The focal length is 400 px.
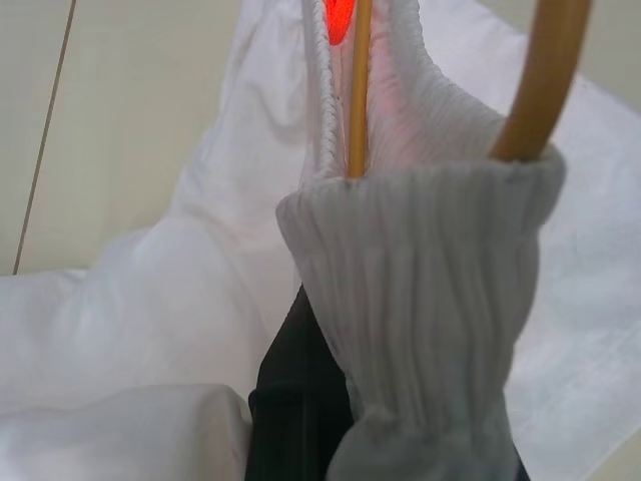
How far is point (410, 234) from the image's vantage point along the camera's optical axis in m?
0.065

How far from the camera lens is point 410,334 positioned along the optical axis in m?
0.064

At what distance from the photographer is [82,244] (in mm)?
240

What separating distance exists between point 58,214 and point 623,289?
0.310 metres

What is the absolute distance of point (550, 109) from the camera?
2.78 inches

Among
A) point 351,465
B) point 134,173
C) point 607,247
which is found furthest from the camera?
point 134,173

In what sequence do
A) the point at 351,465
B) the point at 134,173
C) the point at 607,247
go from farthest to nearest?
the point at 134,173 → the point at 607,247 → the point at 351,465

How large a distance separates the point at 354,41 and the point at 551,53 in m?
0.050

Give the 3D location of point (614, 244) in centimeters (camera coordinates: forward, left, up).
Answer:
(16.6, -12.5, -0.1)

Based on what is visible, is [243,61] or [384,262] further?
[243,61]

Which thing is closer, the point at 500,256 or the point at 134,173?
the point at 500,256

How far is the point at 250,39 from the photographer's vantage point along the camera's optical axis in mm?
256

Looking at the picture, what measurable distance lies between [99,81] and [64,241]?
4.47 inches

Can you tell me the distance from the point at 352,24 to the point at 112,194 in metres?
0.199

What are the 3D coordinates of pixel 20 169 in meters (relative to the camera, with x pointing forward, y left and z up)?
(0.260, 0.200, 0.048)

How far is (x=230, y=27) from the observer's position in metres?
0.261

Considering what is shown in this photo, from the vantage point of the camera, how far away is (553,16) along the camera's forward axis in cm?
6.8

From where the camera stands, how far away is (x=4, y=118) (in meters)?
0.273

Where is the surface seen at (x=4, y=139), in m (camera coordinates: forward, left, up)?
(0.268, 0.217, 0.070)

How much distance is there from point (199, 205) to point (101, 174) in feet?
0.238

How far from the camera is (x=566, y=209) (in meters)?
0.180
